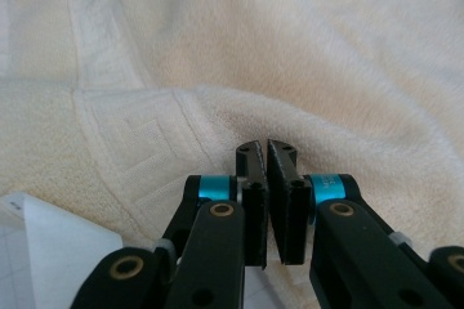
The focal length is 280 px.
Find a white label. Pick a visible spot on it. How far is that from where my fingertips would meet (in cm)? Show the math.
Where the fingertips would meet: at (256, 170), depth ≈ 11.2 cm
White label: at (65, 237), depth ≈ 12.3 cm
Ahead = object depth - fingertip depth = 12.3 - 11.2 = 1.1 cm
Right of the fingertips ≈ -8.3 cm
Down from the fingertips ≈ 3.0 cm
Straight-line distance = √(ahead² + right² + down²) = √(1.1² + (-8.3)² + 3.0²) = 8.9 cm
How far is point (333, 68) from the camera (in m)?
0.175
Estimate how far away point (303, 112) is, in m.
0.166
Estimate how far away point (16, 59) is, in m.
0.179
